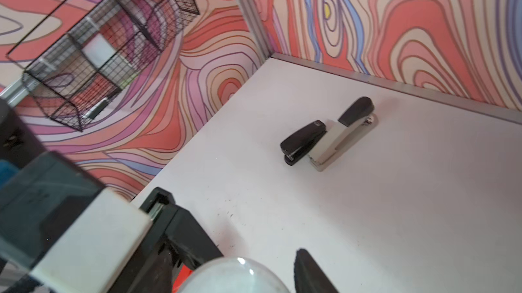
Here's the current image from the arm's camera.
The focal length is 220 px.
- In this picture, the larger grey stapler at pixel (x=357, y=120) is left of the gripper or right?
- I'd say right.
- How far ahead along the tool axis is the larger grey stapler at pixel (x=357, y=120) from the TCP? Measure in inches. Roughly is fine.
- It's 12 inches.
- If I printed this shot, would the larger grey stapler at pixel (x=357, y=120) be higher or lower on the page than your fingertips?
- In the shot, the larger grey stapler at pixel (x=357, y=120) appears higher than the fingertips.
